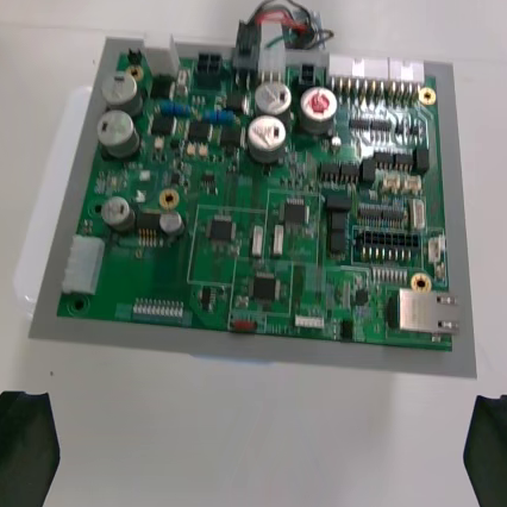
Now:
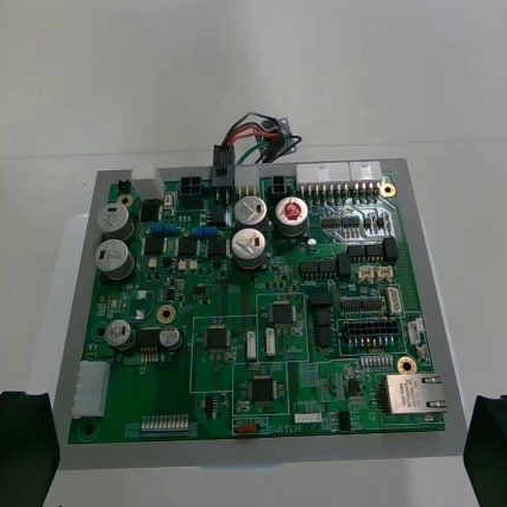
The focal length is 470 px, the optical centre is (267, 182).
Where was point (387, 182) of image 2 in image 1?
[428, 87]
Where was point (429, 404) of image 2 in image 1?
[440, 323]
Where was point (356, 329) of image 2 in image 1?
[373, 238]
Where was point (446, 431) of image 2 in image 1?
[453, 352]
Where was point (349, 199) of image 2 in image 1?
[383, 101]
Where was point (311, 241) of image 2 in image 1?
[335, 140]
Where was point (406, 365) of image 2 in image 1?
[420, 283]
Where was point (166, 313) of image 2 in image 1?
[169, 198]
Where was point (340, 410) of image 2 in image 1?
[344, 318]
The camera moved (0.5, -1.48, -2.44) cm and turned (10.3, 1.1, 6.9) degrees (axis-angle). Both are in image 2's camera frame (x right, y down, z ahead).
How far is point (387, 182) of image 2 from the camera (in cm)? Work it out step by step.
Same point in image 1: (428, 87)
Lens distortion: small
Without the rotation = (428, 87) rotated by (-10.3, -1.1, -6.9) degrees = (407, 155)
Parallax in y = 155 - 182 = -27 px
Pixels from centre = 155 - 182 = -27 px
Depth = (focal length × move down - pixels from centre × move ahead) / parallax = (470 × (-1.48) - (-27) × (-2.44)) / (-27) = (-695.6 - 65.88) / (-27) = -761.48 / (-27) = 28.2 cm
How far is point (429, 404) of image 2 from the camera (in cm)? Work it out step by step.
Same point in image 1: (440, 323)
Lens distortion: small
Without the rotation = (440, 323) rotated by (-10.3, -1.1, -6.9) degrees = (463, 396)
Parallax in x = 463 - 429 = 34 px
Pixels from centre = 463 - 267 = 196 px
Depth = (focal length × move right - pixels from centre × move ahead) / parallax = (470 × 0.5 - 196 × (-2.44)) / 34 = (235 - (-478.24)) / 34 = 713.24 / 34 = 21.0 cm
